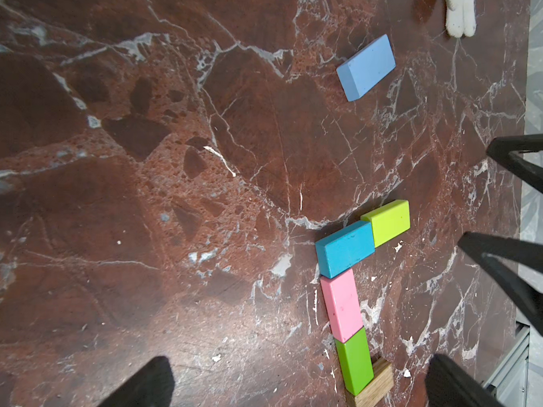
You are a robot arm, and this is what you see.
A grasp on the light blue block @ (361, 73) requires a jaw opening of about three centimetres.
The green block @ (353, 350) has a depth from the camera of twenty-six centimetres.
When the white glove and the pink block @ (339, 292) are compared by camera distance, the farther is the white glove.
